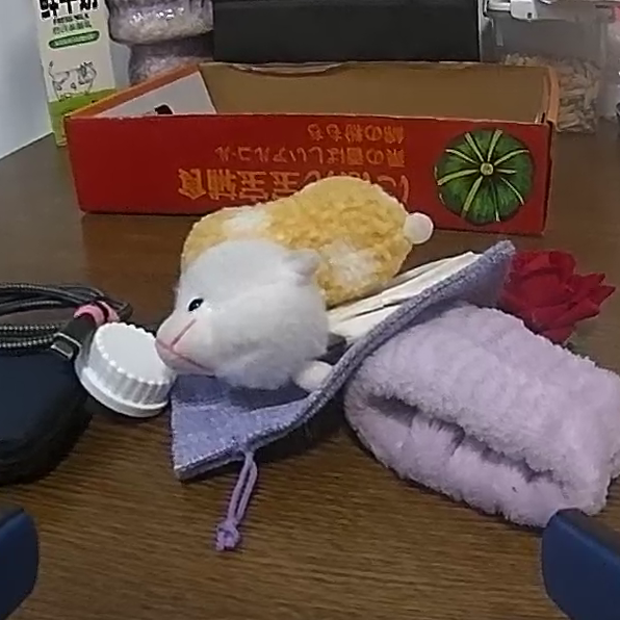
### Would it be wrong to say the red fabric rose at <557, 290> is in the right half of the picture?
no

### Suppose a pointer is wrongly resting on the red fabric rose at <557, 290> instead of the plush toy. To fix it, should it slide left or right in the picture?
left

